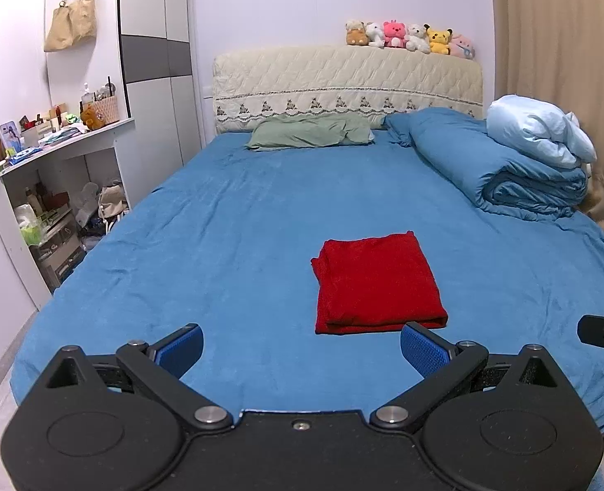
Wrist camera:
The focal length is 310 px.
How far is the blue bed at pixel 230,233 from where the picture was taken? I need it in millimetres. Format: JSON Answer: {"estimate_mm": 777}
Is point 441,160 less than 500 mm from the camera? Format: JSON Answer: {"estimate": false}
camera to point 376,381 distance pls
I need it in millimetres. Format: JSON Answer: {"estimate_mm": 394}
